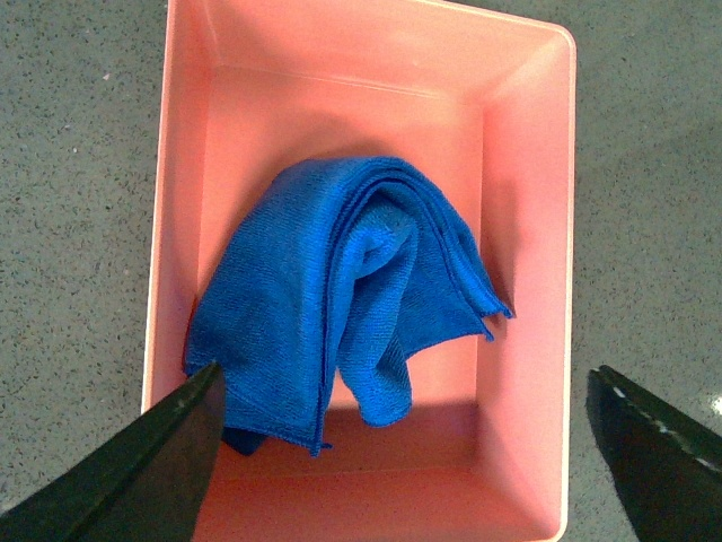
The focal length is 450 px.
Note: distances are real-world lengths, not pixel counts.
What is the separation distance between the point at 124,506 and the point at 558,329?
0.900 feet

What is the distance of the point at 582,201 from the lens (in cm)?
41.1

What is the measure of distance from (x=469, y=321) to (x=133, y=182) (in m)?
0.265

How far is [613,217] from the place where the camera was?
41.9cm

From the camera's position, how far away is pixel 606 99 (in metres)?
0.425

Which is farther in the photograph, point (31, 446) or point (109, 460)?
point (31, 446)

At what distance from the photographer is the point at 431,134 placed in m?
0.375

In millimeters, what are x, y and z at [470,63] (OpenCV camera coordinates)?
(79, -154, 323)

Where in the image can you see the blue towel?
[339, 294]

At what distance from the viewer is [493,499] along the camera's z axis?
0.319 metres

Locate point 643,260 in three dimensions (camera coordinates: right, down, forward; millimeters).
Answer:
(269, -16, 425)

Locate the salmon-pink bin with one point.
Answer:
(530,282)

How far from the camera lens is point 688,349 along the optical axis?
1.416 feet

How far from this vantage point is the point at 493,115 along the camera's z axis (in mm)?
363

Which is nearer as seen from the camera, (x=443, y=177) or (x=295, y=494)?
(x=295, y=494)

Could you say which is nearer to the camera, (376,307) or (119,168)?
(376,307)

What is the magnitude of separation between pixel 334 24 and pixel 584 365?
1.132 feet

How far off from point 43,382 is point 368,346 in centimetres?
22.2

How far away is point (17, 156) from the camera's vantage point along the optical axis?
30.5 cm
